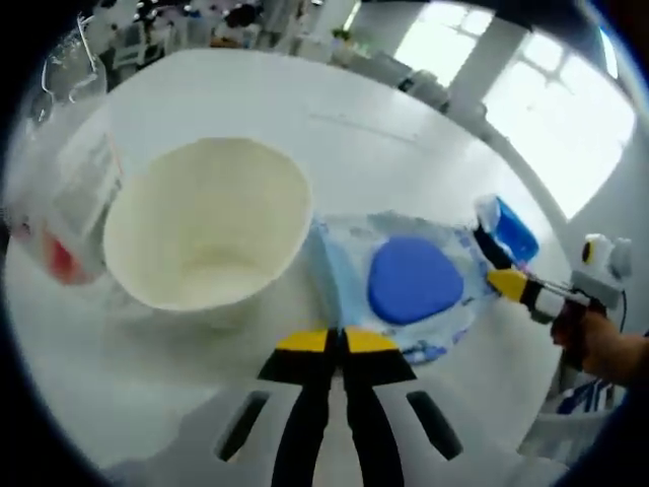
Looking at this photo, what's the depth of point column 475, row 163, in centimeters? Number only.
54.8

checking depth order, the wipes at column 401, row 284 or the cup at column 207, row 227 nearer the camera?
cup

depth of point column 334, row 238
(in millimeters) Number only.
161

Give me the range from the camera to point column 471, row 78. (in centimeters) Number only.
184.7

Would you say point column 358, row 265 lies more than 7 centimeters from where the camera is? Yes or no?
yes

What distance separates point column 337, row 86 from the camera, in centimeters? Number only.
44.5

